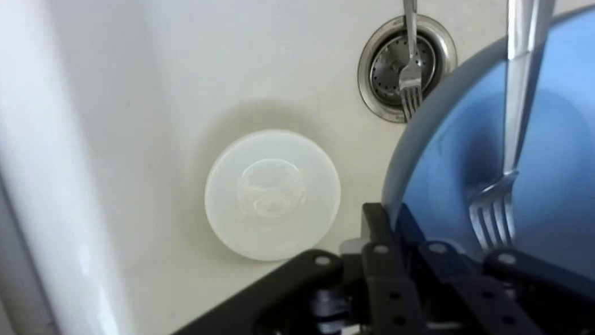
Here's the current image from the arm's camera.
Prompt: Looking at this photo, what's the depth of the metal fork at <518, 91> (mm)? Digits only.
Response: 144

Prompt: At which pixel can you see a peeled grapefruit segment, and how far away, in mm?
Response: peeled grapefruit segment not found

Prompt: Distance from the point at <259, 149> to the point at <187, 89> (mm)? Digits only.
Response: 89

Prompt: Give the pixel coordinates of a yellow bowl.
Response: yellow bowl not found

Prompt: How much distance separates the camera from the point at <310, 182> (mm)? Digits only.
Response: 431

